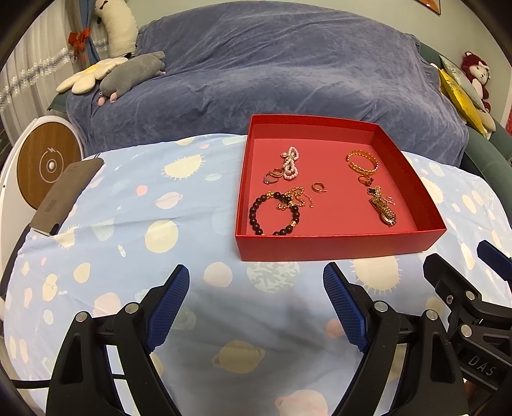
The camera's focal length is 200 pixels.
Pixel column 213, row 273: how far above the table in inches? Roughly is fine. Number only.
0
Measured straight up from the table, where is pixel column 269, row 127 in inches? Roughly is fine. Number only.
1
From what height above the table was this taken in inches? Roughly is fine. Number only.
7
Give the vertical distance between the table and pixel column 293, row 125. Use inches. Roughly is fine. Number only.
1
